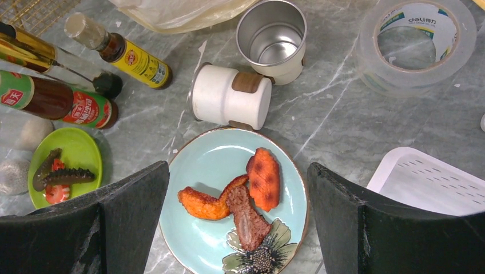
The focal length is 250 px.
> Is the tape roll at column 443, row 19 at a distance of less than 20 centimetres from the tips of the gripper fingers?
no
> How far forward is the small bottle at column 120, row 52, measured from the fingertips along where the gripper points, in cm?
about 18.0 centimetres
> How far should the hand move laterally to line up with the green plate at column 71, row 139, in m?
left 0.289 metres
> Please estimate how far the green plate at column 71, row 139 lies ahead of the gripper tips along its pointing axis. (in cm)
about 17.8 centimetres
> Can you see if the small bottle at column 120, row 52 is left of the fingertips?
yes
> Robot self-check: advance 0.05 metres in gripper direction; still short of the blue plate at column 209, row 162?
yes
